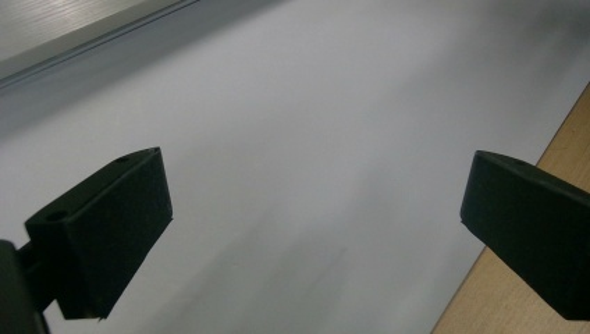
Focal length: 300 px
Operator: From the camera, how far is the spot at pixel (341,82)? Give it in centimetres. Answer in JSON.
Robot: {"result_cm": 19.1}
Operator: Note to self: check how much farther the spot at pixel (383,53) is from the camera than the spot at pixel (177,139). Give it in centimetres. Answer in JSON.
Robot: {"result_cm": 4.6}
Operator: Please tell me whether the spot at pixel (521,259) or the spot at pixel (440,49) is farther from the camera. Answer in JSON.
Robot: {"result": "spot at pixel (440,49)"}
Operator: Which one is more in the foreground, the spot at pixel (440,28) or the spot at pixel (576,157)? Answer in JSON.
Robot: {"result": "spot at pixel (576,157)"}
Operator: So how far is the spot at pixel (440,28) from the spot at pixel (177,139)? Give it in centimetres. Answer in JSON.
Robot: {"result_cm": 20.5}
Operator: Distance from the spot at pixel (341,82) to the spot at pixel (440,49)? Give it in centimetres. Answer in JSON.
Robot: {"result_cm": 8.3}
